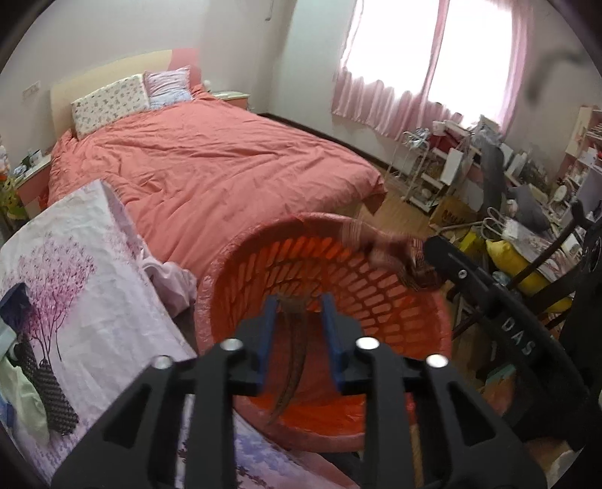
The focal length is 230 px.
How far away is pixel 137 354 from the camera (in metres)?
0.135

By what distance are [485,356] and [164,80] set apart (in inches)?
120.34

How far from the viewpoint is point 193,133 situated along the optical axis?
1079mm

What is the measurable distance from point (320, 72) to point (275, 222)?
2598 mm

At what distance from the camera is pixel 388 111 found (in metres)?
1.787

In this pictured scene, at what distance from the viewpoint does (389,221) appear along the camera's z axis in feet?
5.113

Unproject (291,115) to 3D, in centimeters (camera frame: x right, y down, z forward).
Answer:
(-11.1, -163.9, 258.9)

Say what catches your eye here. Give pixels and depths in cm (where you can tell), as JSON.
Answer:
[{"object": "salmon quilt", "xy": [211, 162], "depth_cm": 85.8}, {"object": "dark textured roll", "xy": [53, 395]}, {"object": "orange slatted trash basket", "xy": [380, 301], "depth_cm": 33.4}, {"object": "purple floral cloth", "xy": [79, 286]}, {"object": "long brown strip", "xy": [295, 361]}]

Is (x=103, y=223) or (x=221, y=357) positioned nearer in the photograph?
(x=221, y=357)

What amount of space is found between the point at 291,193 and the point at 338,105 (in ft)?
6.376

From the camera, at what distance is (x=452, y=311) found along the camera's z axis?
1044 millimetres

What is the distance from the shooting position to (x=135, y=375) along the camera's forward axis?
0.122 m

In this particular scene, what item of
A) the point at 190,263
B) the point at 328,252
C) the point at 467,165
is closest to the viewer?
the point at 328,252

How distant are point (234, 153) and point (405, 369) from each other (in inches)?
40.81

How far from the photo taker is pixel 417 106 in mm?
1587

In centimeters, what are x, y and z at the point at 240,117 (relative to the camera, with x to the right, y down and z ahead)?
(-39.2, -83.4, 131.5)

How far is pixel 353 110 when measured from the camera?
6.766 feet

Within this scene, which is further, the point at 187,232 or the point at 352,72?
the point at 352,72
